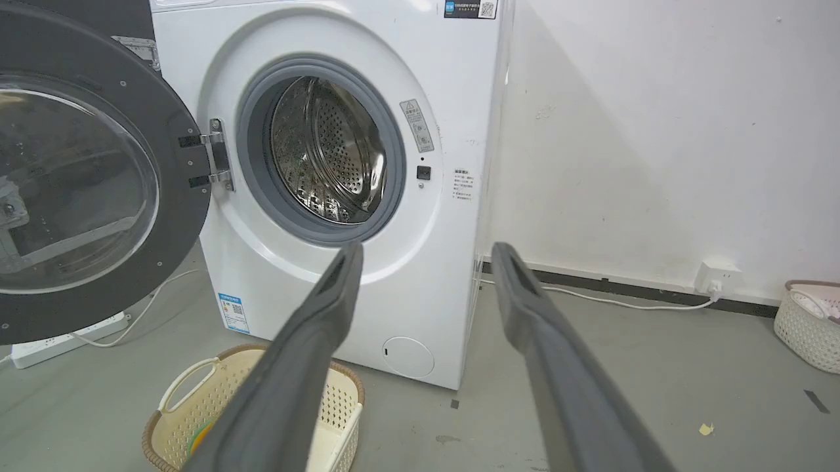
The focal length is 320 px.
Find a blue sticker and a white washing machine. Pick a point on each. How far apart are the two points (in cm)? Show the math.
Blue sticker: pixel (231, 302), depth ≈ 77.0 cm
White washing machine: pixel (281, 79), depth ≈ 53.3 cm
Offset across the image ≈ 48.0 cm
Depth offset = 77.0 − 53.3 = 23.7 cm
Straight-line distance = √(offset across the image² + depth offset²) = √(48.0² + 23.7²) = 53.5 cm
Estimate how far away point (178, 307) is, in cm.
94.6
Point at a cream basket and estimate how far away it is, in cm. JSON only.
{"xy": [176, 420], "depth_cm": 49.8}
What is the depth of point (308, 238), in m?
0.650
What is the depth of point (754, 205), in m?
0.841
